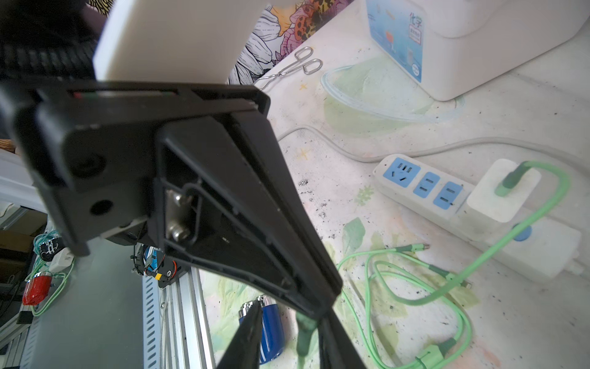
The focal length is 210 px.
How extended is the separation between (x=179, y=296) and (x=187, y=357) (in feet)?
0.309

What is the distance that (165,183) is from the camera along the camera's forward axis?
0.265 ft

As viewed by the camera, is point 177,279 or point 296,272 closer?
point 296,272

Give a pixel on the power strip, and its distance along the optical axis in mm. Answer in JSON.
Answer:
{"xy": [425, 191], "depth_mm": 254}

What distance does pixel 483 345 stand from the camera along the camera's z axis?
0.660ft

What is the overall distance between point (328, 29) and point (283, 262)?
2.080ft

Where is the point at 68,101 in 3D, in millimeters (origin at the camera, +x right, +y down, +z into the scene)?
(-65, -25, 60)

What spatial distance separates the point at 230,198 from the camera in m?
0.074

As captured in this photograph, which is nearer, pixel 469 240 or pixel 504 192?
pixel 504 192

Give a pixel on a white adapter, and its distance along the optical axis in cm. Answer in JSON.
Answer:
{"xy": [501, 194], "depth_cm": 17.4}

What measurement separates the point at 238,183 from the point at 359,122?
351 millimetres

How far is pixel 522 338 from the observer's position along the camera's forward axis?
193 mm

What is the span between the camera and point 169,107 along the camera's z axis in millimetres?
76

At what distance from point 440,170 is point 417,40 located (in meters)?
0.179

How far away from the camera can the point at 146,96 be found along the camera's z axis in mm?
74

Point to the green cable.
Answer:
[305,332]

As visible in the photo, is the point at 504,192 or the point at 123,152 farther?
the point at 504,192

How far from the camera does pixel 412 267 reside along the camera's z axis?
0.821ft

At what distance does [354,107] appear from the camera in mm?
394

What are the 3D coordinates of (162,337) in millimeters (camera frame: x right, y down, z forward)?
(-219, 231, 354)
